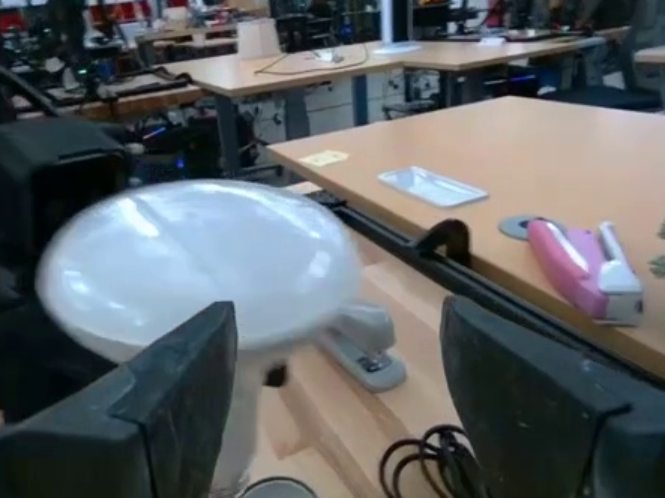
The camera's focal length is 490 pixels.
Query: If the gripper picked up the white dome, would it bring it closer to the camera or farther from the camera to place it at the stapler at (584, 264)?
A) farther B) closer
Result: A
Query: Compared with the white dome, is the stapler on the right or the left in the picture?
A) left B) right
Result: B
